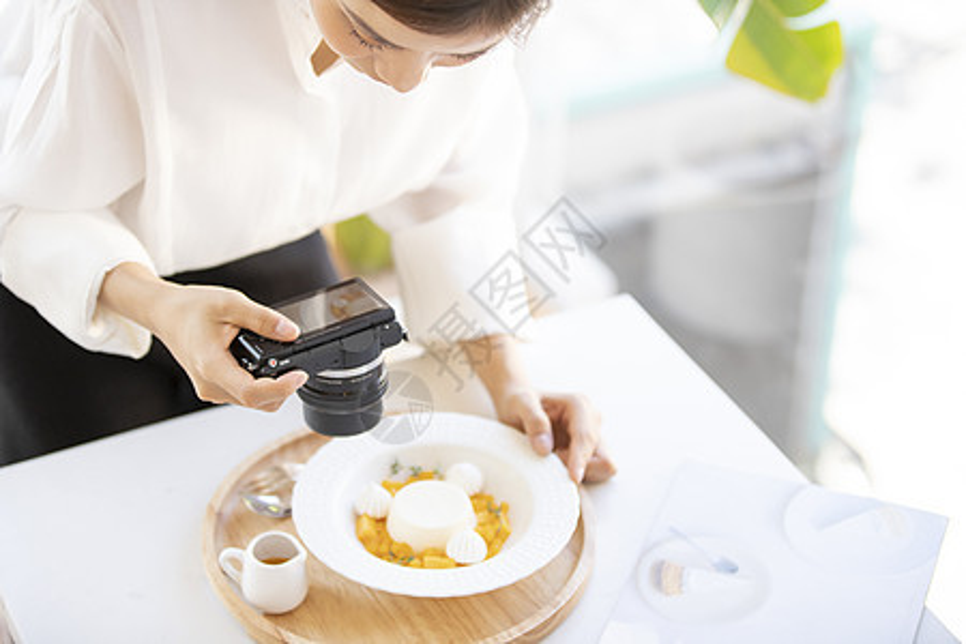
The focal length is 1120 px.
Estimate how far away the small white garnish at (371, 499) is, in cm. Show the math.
Edges: (355, 501), (392, 501)
Physical span ~ 4.1 cm
Span in pixels = 392 - 355 = 37 px
Depth = focal length * physical span / span in pixels = 1120 * 4.1 / 37 = 124.1 cm
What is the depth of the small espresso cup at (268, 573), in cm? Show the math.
Edges: (218, 564), (307, 565)
Physical span ~ 9.1 cm
Span in pixels = sqrt((307 - 218)**2 + (565 - 564)**2) = 89 px
Depth = focal length * physical span / span in pixels = 1120 * 9.1 / 89 = 114.5 cm
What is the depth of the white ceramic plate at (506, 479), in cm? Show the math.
Edges: (305, 544), (568, 473)
Physical span ~ 30.5 cm
Span in pixels = sqrt((568 - 305)**2 + (544 - 473)**2) = 272 px
Depth = focal length * physical span / span in pixels = 1120 * 30.5 / 272 = 125.6 cm
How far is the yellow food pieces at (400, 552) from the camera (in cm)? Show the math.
Edges: (355, 521), (510, 521)
Physical span ~ 17.0 cm
Span in pixels = 510 - 355 = 155 px
Depth = focal length * physical span / span in pixels = 1120 * 17.0 / 155 = 122.8 cm
